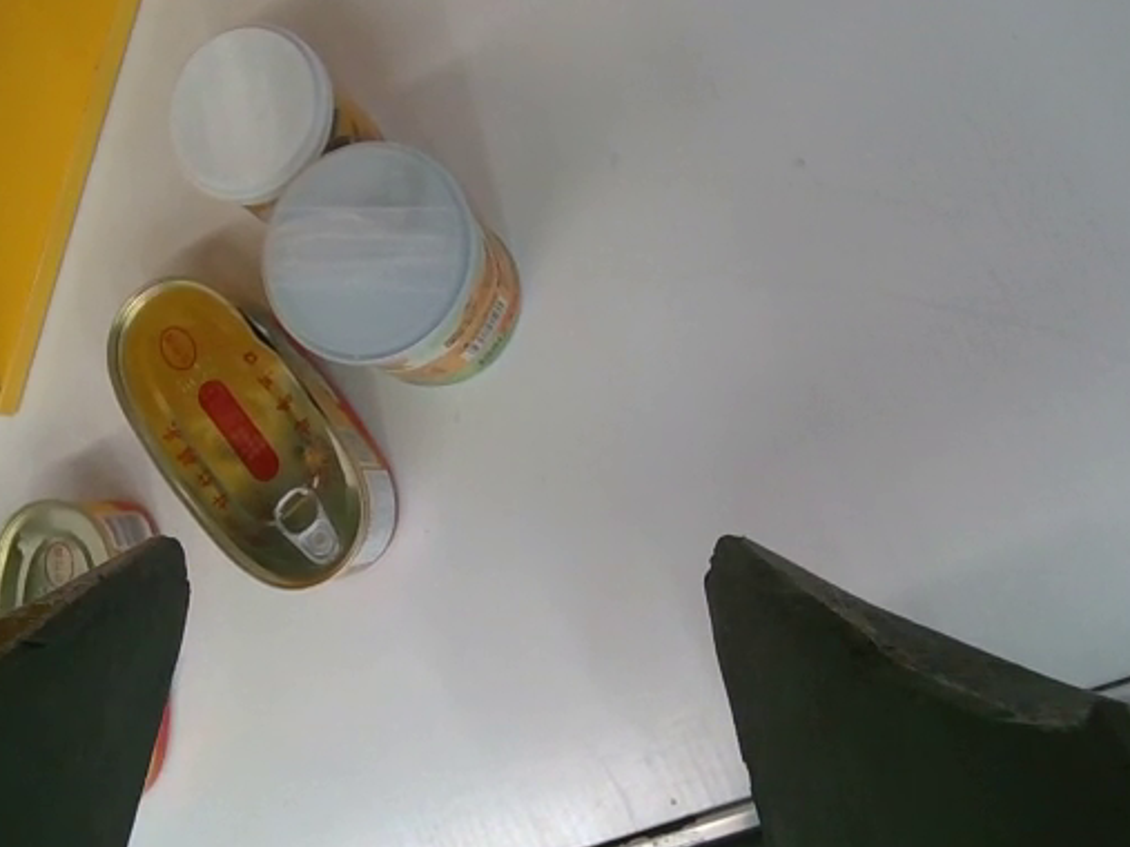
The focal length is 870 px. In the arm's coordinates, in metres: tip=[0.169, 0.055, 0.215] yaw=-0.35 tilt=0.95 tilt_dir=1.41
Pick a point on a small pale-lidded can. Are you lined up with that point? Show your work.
Small pale-lidded can: pixel (257, 105)
Going straight down, the gripper lands at: (573, 516)
Offset right in the image ~ -0.105 m
Offset up in the image ~ 0.149 m
Image right, in the arm's axes = (cos(yaw), sin(yaw)) = (cos(-0.35), sin(-0.35)) = (0.939, -0.343)
Image up, in the arm's axes = (-sin(yaw), cos(yaw)) = (0.343, 0.939)
Move = offset right * image right + offset up * image up = -0.105 * (0.939, -0.343) + 0.149 * (0.343, 0.939) = (-0.047, 0.176) m
Target = tip + move = (0.169, 0.055) + (-0.047, 0.176) = (0.122, 0.231) m
Length of the move = sqrt((-0.047)**2 + 0.176**2) = 0.182 m
Lined up (within 0.02 m)? 0.182 >= 0.02, so no
